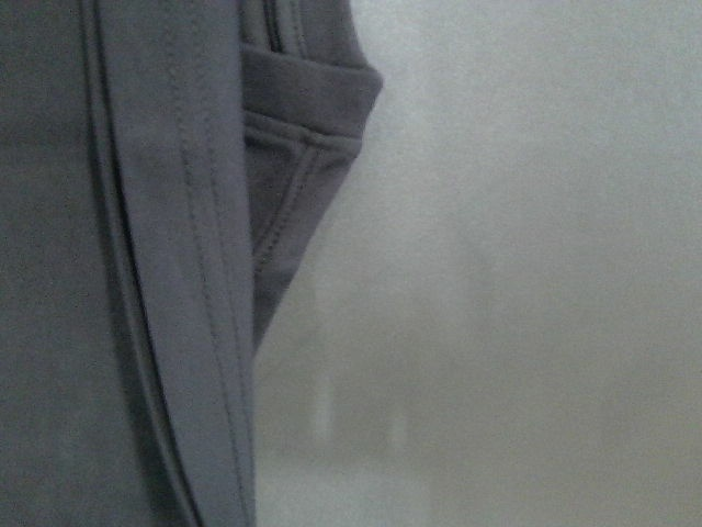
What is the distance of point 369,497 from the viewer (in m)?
0.157

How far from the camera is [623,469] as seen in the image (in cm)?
17.9

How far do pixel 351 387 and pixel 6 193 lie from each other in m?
0.111

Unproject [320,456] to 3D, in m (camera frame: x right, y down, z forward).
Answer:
(-0.009, 0.058, 0.152)

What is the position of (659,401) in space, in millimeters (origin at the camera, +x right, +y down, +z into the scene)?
(110, 50, 181)

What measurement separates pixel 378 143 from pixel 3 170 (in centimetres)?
10.4

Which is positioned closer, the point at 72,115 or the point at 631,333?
the point at 72,115

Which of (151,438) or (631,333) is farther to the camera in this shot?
(631,333)

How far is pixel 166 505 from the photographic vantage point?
141 mm

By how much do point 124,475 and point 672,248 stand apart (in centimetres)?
19.1

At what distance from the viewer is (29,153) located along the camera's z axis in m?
0.138

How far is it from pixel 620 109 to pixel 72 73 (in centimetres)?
16.8

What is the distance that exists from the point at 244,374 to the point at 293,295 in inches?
1.03

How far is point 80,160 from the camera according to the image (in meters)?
0.138

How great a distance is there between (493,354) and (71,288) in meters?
0.127

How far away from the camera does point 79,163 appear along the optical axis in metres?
0.138

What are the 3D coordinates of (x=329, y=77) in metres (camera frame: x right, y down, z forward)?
(-0.006, -0.051, 0.141)

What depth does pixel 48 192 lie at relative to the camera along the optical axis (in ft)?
0.454

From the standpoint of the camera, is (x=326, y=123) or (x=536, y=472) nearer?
(x=326, y=123)

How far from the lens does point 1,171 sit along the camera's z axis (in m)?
0.137

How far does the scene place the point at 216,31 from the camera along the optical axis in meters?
0.134
